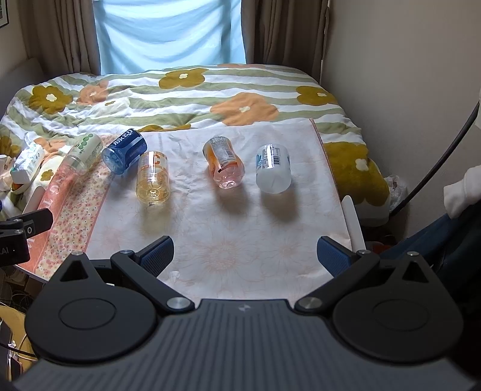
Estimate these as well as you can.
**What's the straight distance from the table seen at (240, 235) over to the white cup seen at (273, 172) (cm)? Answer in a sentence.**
It comes to 11.3 centimetres.

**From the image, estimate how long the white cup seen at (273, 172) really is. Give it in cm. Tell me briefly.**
Approximately 8.8 centimetres.

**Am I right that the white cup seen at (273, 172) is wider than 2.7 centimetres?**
yes

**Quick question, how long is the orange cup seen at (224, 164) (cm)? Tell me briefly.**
around 10.0 centimetres

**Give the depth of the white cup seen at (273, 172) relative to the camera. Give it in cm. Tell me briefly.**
Depth: 36.0 centimetres.

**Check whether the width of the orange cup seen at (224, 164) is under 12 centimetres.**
yes

